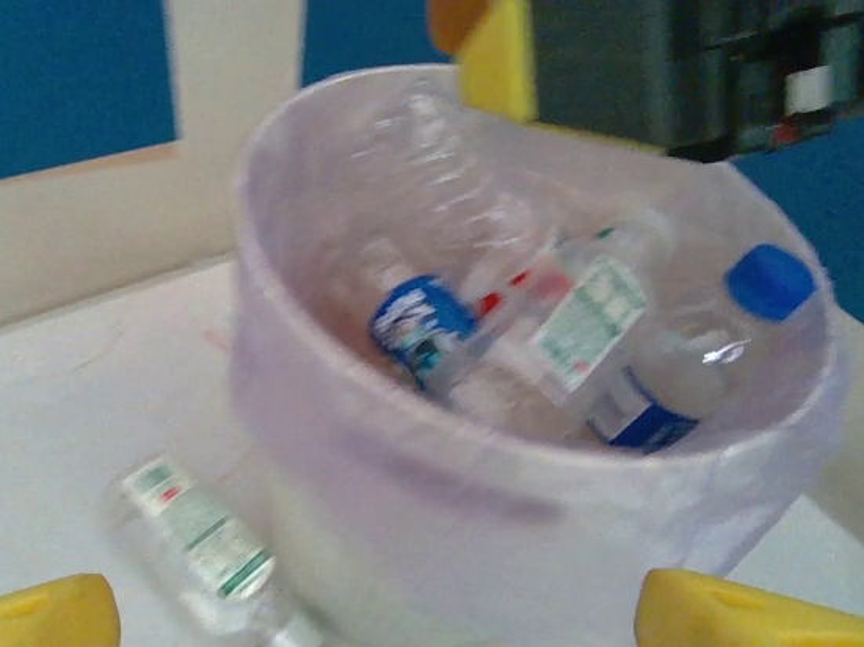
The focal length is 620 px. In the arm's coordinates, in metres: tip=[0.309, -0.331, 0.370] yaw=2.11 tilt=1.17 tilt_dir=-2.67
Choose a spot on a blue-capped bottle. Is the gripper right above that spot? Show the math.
Blue-capped bottle: pixel (709, 336)
Going straight down, the gripper lands: below the picture
Gap right in the picture ~ 0.167 m
Gap up in the picture ~ 0.161 m
Picture right, in the arm's axes = (cos(yaw), sin(yaw)) = (cos(2.11), sin(2.11)) = (-0.513, 0.858)
Picture up, in the arm's axes = (-sin(yaw), cos(yaw)) = (-0.858, -0.513)
Move = gap right * picture right + gap up * picture up = 0.167 * (-0.513, 0.858) + 0.161 * (-0.858, -0.513) = (-0.224, 0.061) m
Target = tip + move = (0.309, -0.331) + (-0.224, 0.061) = (0.085, -0.270) m
Distance to move = sqrt((-0.224)**2 + 0.061**2) = 0.232 m
Lined up (within 0.02 m)? 0.232 >= 0.02, so no
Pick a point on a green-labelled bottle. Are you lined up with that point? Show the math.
Green-labelled bottle: pixel (195, 536)
Going straight down, the gripper lands: below the picture
Gap right in the picture ~ -0.071 m
Gap up in the picture ~ 0.148 m
Picture right, in the arm's axes = (cos(yaw), sin(yaw)) = (cos(2.11), sin(2.11)) = (-0.513, 0.858)
Picture up, in the arm's axes = (-sin(yaw), cos(yaw)) = (-0.858, -0.513)
Move = gap right * picture right + gap up * picture up = -0.071 * (-0.513, 0.858) + 0.148 * (-0.858, -0.513) = (-0.091, -0.137) m
Target = tip + move = (0.309, -0.331) + (-0.091, -0.137) = (0.218, -0.468) m
Distance to move = sqrt((-0.091)**2 + (-0.137)**2) = 0.164 m
Lined up (within 0.02 m)? 0.164 >= 0.02, so no
